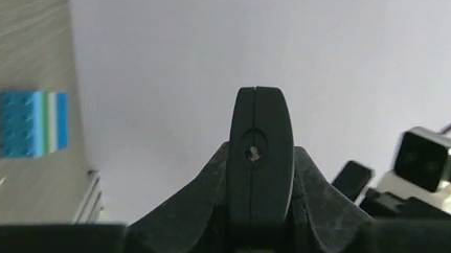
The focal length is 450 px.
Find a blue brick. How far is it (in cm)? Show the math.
Location: (19, 104)
Opposite edges: (20, 91), (20, 158)
Size in the image = 158 - 91 = 67 px
Physical size ≈ 6.4 cm
Distance = focal length × physical size / size in the image = 450 × 6.4 / 67 = 43.0 cm
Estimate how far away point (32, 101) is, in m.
0.433
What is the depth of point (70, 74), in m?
0.654
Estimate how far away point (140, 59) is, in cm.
71.3
